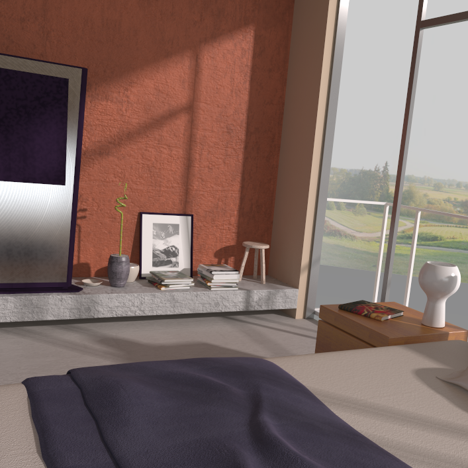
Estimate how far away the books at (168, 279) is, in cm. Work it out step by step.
Edge pixels: (148, 278), (193, 279)
Physical size: about 36.3 cm
Apparent size = sqrt((193 - 148)^2 + (279 - 278)^2) = 45 px
Focal length: about 590 px
Distance from the camera = focal length * physical size / apparent size = 590 * 36.3 / 45 = 475.9 cm
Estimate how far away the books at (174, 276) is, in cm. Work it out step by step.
Edge pixels: (153, 278), (192, 278)
Physical size: about 32.0 cm
Apparent size = 192 - 153 = 39 px
Distance from the camera = focal length * physical size / apparent size = 590 * 32.0 / 39 = 484.1 cm
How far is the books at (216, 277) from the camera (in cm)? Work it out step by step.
Edge pixels: (197, 273), (238, 278)
Physical size: about 34.8 cm
Apparent size = sqrt((238 - 197)^2 + (278 - 273)^2) = 41 px
Distance from the camera = focal length * physical size / apparent size = 590 * 34.8 / 41 = 500.8 cm
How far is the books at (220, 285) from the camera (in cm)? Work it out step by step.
Edge pixels: (197, 280), (238, 287)
Physical size: about 34.7 cm
Apparent size = sqrt((238 - 197)^2 + (287 - 280)^2) = 42 px
Distance from the camera = focal length * physical size / apparent size = 590 * 34.7 / 42 = 487.5 cm
